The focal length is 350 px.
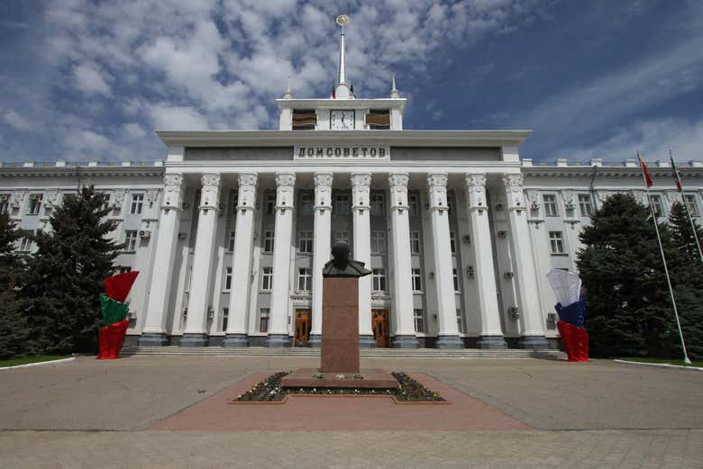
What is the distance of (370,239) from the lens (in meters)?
29.2

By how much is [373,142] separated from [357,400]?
76.9ft

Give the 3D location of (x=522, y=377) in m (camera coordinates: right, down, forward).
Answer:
(5.97, 5.01, 12.26)

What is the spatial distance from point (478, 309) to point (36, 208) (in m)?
39.1

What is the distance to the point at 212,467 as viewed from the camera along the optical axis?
153 inches

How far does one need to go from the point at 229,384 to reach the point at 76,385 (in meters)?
4.29

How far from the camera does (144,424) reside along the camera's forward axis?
5656 mm

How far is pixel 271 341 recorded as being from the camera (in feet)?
79.8

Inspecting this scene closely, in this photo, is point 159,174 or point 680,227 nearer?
point 680,227

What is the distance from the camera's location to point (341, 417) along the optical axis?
20.3 feet

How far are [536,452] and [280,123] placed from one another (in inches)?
1202

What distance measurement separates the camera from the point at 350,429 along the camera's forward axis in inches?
212

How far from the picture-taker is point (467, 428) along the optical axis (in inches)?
218

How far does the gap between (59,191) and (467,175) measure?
117 ft

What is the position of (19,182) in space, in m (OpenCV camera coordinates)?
(-30.00, -4.72, 31.66)

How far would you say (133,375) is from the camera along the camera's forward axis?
1204 cm

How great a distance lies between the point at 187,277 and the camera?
2784 centimetres

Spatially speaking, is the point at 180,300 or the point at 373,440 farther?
the point at 180,300

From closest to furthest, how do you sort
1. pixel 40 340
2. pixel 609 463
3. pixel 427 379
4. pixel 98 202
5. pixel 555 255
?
1. pixel 609 463
2. pixel 427 379
3. pixel 40 340
4. pixel 98 202
5. pixel 555 255

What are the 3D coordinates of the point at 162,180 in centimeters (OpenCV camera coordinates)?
(-1685, -482, 3127)

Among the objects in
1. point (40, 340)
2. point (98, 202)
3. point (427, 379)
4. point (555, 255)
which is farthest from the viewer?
point (555, 255)

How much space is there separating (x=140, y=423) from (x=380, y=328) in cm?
2261

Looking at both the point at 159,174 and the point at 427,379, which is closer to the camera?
the point at 427,379
